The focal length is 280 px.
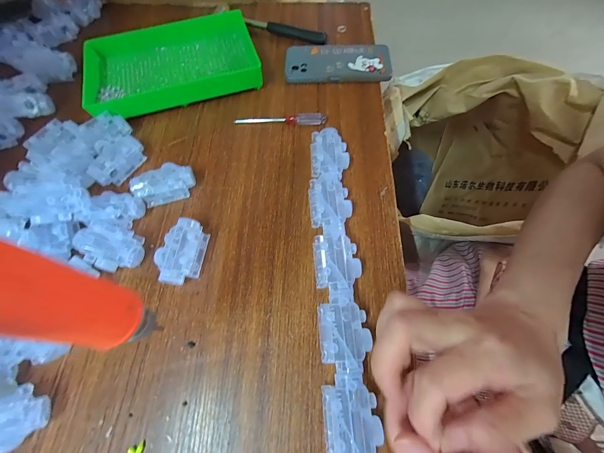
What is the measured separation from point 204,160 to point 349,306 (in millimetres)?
263

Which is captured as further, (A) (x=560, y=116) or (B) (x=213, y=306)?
(A) (x=560, y=116)

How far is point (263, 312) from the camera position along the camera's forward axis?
0.28 meters

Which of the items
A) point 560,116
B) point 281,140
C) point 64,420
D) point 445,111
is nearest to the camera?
point 64,420

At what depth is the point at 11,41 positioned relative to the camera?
434 millimetres

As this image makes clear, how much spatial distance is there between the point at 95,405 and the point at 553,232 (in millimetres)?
450

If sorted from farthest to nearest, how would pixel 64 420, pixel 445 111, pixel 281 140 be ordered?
pixel 445 111
pixel 281 140
pixel 64 420

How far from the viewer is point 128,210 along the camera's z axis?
0.31 meters

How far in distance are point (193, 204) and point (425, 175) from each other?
907 millimetres

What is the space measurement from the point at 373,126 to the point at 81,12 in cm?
53.7

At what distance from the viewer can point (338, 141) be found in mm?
351

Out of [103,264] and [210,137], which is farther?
[210,137]

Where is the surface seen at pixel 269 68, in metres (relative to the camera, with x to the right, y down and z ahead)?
(-0.053, -0.260, 0.455)

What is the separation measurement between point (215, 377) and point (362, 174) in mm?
278

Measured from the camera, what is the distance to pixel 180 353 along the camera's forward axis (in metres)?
0.27

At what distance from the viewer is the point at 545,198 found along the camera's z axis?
0.910 feet

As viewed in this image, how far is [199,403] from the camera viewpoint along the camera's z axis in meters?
0.25

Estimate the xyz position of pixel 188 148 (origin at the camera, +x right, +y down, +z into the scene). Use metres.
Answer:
(-0.154, -0.106, 0.375)

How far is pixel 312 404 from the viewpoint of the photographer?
0.25 metres

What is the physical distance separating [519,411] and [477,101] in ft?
1.82

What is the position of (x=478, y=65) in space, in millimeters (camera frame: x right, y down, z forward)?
(334, -304, 522)

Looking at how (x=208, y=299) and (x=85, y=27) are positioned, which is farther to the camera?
(x=85, y=27)

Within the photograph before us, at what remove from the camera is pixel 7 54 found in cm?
42.8
